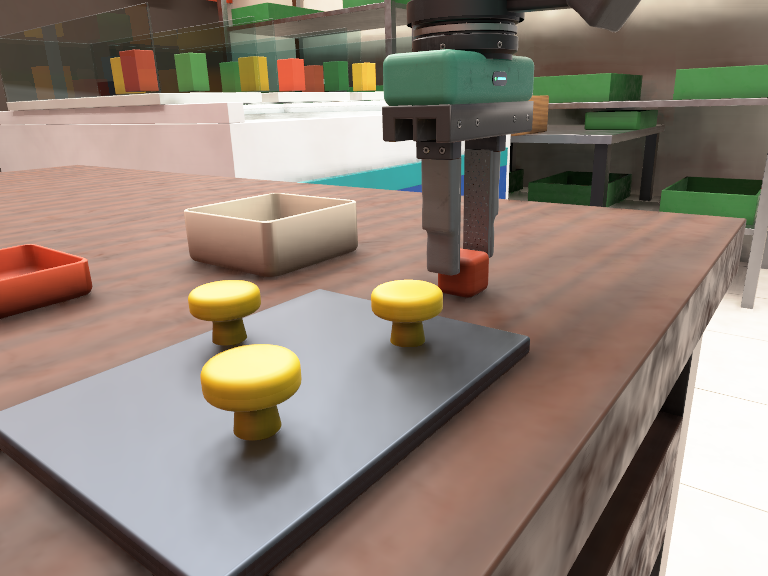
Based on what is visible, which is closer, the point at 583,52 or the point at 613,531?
the point at 613,531

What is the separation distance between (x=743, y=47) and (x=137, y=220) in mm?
3644

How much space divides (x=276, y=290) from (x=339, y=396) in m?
0.19

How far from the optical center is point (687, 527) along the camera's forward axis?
53.54 inches

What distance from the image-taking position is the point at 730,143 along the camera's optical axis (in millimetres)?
3352

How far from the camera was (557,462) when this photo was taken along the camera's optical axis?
0.679ft

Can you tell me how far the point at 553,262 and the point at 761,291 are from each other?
3089 mm

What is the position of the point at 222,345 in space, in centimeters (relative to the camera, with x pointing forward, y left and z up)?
(29.3, 8.3, -3.0)

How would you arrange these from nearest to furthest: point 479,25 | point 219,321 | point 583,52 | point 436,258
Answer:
point 219,321
point 479,25
point 436,258
point 583,52

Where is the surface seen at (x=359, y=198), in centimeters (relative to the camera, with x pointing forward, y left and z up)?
(79.9, 3.4, 12.6)

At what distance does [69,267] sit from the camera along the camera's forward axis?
395mm

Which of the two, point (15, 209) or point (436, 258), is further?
point (15, 209)

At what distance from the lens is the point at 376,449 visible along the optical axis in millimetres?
201

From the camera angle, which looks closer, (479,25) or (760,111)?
(479,25)

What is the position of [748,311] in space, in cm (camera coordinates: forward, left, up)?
(268.8, -172.4, -11.1)

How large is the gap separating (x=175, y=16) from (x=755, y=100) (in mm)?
4730

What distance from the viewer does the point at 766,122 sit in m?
3.22

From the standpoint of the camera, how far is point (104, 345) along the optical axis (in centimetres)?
32.3

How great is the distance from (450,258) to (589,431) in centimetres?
15.8

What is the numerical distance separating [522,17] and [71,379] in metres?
0.31

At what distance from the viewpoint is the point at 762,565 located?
124.4 centimetres

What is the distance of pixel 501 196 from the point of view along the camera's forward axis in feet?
8.58

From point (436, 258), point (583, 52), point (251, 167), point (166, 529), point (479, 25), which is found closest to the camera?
point (166, 529)
